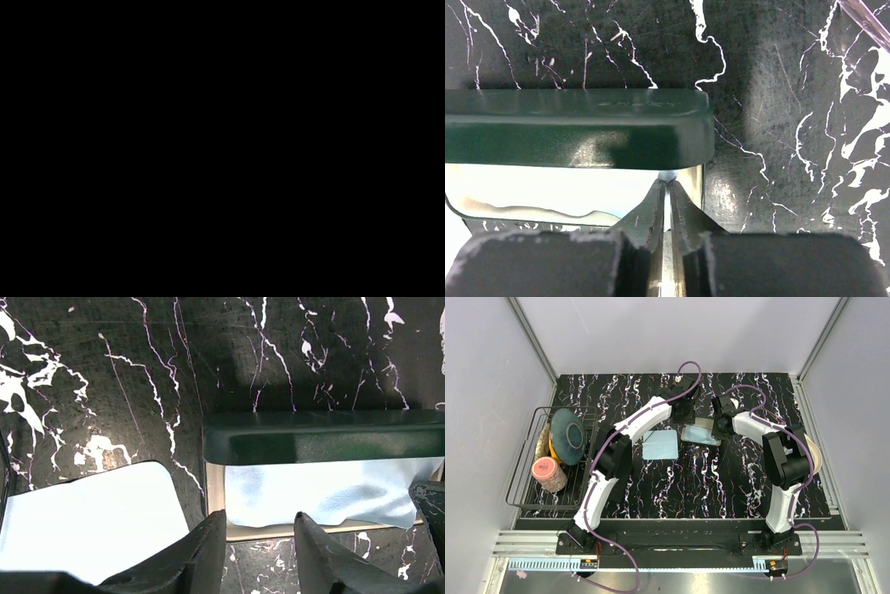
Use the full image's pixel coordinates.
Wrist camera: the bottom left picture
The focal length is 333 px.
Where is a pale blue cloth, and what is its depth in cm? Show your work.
Location: (323, 493)
Opposite edges: (226, 503), (408, 495)
Span in pixels = sqrt((408 - 226)^2 + (503 - 495)^2) = 182 px
Actual span: about 12.4 cm
Depth = focal length * actual span / span in pixels = 333 * 12.4 / 182 = 22.7 cm
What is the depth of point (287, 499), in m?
0.22
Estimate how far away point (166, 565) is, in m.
0.08
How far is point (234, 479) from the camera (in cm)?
20.8
